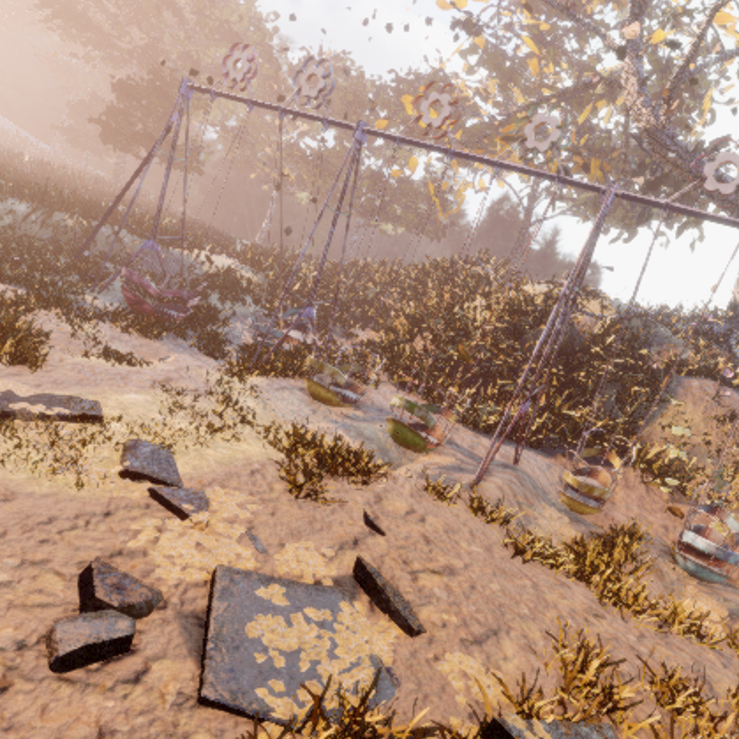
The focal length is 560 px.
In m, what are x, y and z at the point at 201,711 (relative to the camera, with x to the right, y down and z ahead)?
(-1.23, 2.53, 4.05)

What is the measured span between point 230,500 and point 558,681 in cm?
442

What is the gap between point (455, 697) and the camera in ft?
16.0

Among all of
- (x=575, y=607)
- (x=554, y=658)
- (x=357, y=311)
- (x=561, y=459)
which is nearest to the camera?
(x=554, y=658)

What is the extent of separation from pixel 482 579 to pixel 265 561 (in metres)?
2.94

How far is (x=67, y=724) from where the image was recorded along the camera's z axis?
3684 mm

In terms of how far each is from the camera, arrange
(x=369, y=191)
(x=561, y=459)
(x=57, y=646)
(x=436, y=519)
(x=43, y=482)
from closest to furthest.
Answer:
(x=57, y=646) → (x=43, y=482) → (x=436, y=519) → (x=561, y=459) → (x=369, y=191)

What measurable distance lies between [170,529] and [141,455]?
1604 millimetres

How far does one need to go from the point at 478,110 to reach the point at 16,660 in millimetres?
51483

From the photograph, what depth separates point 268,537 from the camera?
6.70 metres

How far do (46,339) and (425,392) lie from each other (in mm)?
10067

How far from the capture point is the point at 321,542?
6.95 meters

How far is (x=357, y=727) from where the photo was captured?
13.1ft

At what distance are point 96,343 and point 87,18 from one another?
4411cm

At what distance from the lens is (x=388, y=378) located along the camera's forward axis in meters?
17.8

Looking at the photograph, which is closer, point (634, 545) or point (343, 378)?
point (634, 545)

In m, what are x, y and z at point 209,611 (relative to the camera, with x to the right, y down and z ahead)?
(-1.42, 2.18, 5.00)

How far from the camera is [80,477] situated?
263 inches

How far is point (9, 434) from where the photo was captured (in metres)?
7.25

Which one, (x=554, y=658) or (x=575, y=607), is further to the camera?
(x=575, y=607)

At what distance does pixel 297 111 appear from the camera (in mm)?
14609

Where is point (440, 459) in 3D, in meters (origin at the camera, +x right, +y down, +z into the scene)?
(1.68, 2.14, 12.96)

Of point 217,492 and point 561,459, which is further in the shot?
point 561,459
